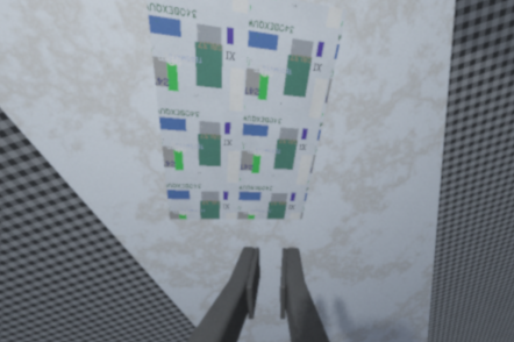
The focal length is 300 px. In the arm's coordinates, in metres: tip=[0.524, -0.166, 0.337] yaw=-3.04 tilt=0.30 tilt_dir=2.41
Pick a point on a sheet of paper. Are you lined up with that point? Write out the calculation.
Sheet of paper: at (241, 99)
Going straight down, the gripper lands at: (239, 102)
Error right in the image ≈ 0.003 m
Error up in the image ≈ 0.003 m
Image right, in the arm's axes = (cos(yaw), sin(yaw)) = (cos(-3.04), sin(-3.04)) = (-0.995, -0.101)
Image up, in the arm's axes = (-sin(yaw), cos(yaw)) = (0.101, -0.995)
Move = error right × image right + error up × image up = 0.003 × (-0.995, -0.101) + 0.003 × (0.101, -0.995) = (-0.003, -0.003) m
Target = tip + move = (0.524, -0.166) + (-0.003, -0.003) = (0.521, -0.169) m
Distance to move = √((-0.003)² + (-0.003)²) = 0.004 m
Lined up (within 0.02 m)? 0.004 < 0.02, so yes
